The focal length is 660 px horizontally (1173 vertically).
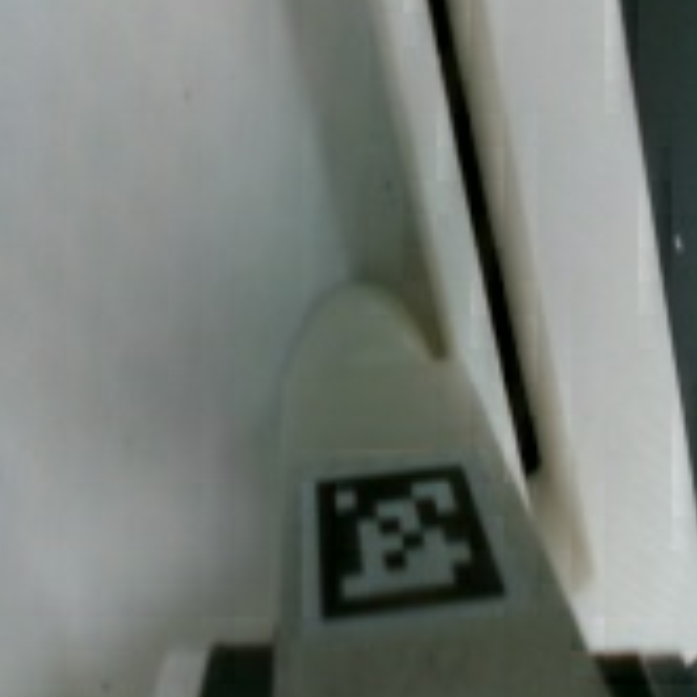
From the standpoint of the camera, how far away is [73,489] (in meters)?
0.137

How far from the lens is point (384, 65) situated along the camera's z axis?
0.413ft

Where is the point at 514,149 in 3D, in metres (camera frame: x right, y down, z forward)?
(0.027, -0.018, 0.105)

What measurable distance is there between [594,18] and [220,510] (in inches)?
3.52

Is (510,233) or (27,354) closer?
(510,233)

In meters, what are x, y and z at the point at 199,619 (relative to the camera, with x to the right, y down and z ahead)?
(-0.032, 0.033, 0.144)

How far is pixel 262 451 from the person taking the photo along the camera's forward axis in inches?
5.46

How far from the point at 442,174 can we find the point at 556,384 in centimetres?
2.8

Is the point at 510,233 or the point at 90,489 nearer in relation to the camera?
the point at 510,233

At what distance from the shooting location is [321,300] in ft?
0.438

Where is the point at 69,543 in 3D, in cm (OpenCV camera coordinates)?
(-5.7, 2.2, 13.9)

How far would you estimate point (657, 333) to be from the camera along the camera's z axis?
0.368 ft

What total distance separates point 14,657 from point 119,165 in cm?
6.3

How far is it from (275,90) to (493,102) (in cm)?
4.3

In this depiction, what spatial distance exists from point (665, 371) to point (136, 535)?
4.10 inches

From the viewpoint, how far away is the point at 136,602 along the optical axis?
0.142 meters

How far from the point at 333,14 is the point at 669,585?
0.284 ft

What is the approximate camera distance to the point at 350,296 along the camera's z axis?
0.133 meters

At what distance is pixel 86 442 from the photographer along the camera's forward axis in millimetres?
135

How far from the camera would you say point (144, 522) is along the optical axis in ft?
0.457
